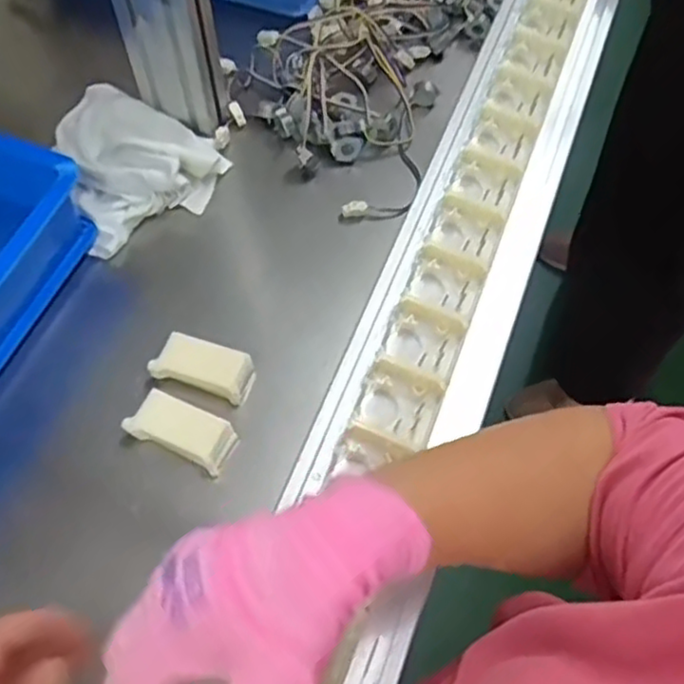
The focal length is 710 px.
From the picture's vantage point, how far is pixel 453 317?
49.6 cm

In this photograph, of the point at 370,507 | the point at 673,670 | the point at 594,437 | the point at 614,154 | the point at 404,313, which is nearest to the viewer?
the point at 673,670

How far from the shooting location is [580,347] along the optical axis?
152.1 centimetres

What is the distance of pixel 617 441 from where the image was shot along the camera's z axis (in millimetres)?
357

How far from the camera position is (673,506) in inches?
11.36

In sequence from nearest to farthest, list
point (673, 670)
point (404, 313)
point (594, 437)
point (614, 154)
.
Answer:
point (673, 670), point (594, 437), point (404, 313), point (614, 154)

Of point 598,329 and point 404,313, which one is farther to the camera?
point 598,329

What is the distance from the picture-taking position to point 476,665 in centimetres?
34.4

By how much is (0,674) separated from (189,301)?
1.844ft

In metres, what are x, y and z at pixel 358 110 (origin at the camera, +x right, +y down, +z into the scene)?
(0.018, -0.246, 0.756)

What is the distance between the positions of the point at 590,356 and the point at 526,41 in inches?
38.93

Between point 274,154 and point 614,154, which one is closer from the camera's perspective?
point 274,154

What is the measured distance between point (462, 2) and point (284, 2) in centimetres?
21.1

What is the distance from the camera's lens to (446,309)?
49.9 centimetres

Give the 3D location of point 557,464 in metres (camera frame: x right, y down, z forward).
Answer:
(0.103, 0.058, 0.339)

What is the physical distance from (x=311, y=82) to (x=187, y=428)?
0.402 meters

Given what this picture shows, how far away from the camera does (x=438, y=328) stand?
0.496 meters

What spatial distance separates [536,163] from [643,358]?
0.440 m

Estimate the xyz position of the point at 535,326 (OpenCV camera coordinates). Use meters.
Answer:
(0.415, -0.034, 1.530)

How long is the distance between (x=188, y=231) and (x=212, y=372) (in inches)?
10.41

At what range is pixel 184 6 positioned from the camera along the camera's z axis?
63.4cm

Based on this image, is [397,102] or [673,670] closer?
[673,670]

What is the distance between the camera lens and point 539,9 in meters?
0.662
